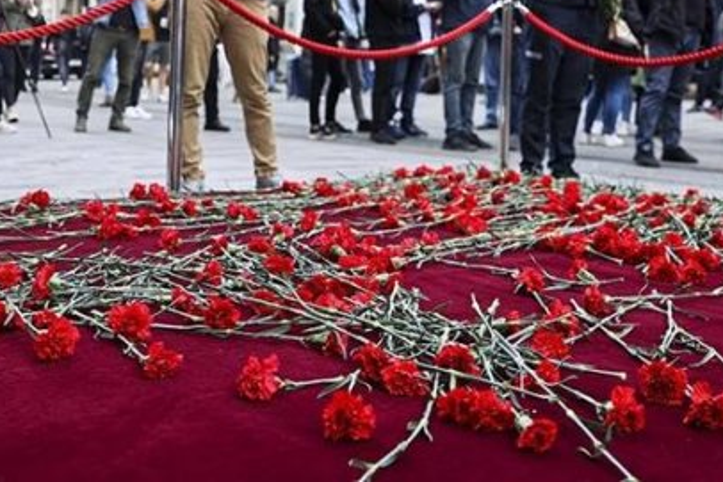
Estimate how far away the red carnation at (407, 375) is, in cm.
234.8
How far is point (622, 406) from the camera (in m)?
2.125
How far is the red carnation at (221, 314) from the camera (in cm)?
279.9
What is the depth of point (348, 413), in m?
2.064
